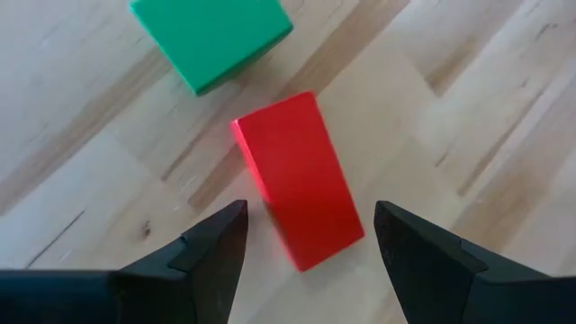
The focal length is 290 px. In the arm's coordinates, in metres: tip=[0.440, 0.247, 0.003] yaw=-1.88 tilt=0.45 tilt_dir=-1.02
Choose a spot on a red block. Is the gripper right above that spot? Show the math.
Red block: at (299, 191)
Going straight down, the gripper lands at: (316, 215)
Error right in the picture ≈ -0.010 m
Error up in the picture ≈ 0.011 m
Picture right, in the arm's axes = (cos(yaw), sin(yaw)) = (cos(-1.88), sin(-1.88)) = (-0.304, -0.953)
Picture up, in the arm's axes = (-sin(yaw), cos(yaw)) = (0.953, -0.304)
Move = error right · picture right + error up · picture up = -0.010 · (-0.304, -0.953) + 0.011 · (0.953, -0.304) = (0.014, 0.006) m
New position = tip + move = (0.440, 0.247) + (0.014, 0.006) = (0.454, 0.253) m
Length of the move = √(0.014² + 0.006²) = 0.015 m
Lined up (within 0.02 m)? 0.015 < 0.02, so yes
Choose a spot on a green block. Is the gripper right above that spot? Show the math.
Green block: at (211, 37)
Going straight down, the gripper lands at: (316, 215)
Error right in the picture ≈ -0.038 m
Error up in the picture ≈ 0.058 m
Picture right, in the arm's axes = (cos(yaw), sin(yaw)) = (cos(-1.88), sin(-1.88)) = (-0.304, -0.953)
Picture up, in the arm's axes = (-sin(yaw), cos(yaw)) = (0.953, -0.304)
Move = error right · picture right + error up · picture up = -0.038 · (-0.304, -0.953) + 0.058 · (0.953, -0.304) = (0.067, 0.019) m
New position = tip + move = (0.440, 0.247) + (0.067, 0.019) = (0.507, 0.266) m
Length of the move = √(0.067² + 0.019²) = 0.070 m
Lined up (within 0.02 m)? 0.070 ≥ 0.02, so no
